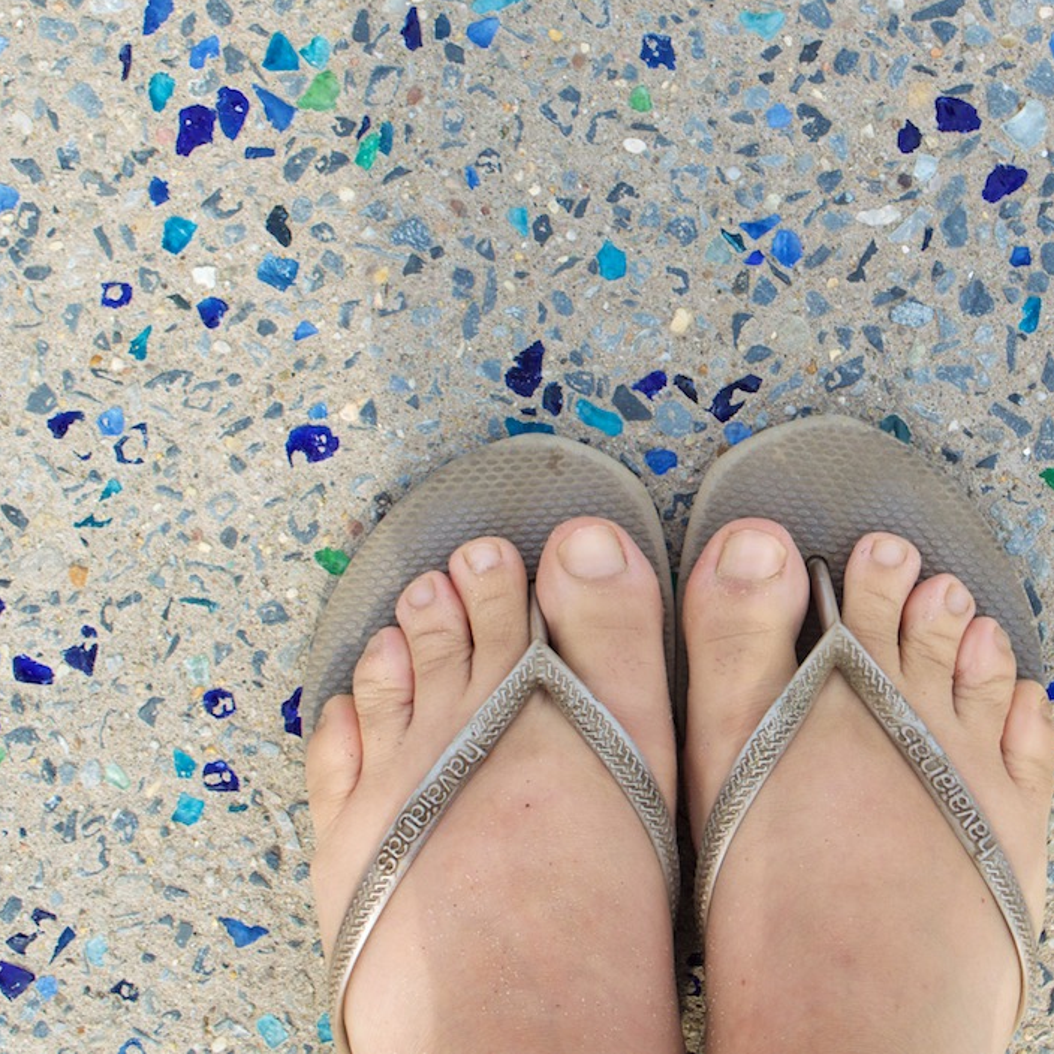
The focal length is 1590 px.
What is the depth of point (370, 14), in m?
0.425
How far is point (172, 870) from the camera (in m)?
0.436
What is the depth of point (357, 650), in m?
0.435
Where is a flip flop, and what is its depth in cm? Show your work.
Pixel: (828, 529)
Edges: (818, 421), (1020, 1017)
Size in the image = √((1020 − 818)² + (1017 − 421)²) = 629 px
True size ≈ 17.0 cm
Distance from the camera = focal length × true size / size in the image = 1590 × 17.0 / 629 = 43.0 cm
